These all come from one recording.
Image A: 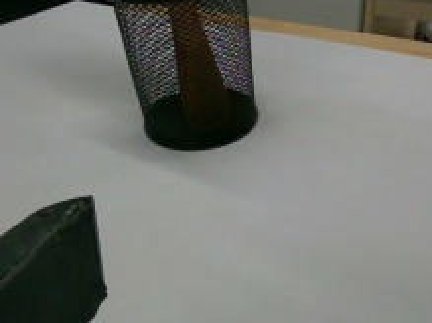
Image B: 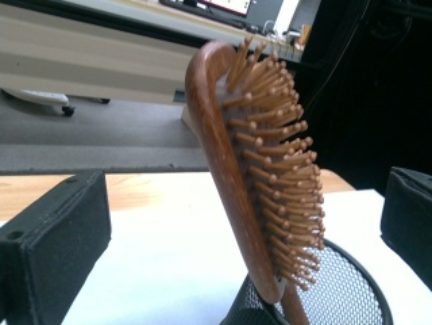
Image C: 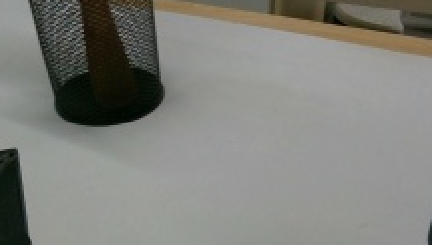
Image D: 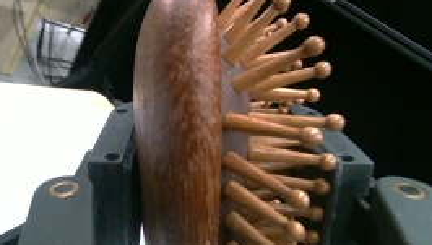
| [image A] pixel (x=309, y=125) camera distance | 29.8 cm. |
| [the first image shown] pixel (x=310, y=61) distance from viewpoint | 38.8 cm. |
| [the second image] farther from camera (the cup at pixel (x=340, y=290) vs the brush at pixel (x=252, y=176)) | The cup. |
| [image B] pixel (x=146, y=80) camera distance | 134.1 cm. |
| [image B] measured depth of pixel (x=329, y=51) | 129.6 cm. |
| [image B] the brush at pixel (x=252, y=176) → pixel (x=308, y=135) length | 139.2 cm. |
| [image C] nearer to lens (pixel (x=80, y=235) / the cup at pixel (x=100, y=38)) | Pixel (x=80, y=235). |
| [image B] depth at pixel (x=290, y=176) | 11.8 cm. |
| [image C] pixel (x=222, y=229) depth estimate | 21.4 cm. |
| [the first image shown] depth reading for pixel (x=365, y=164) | 25.3 cm. |
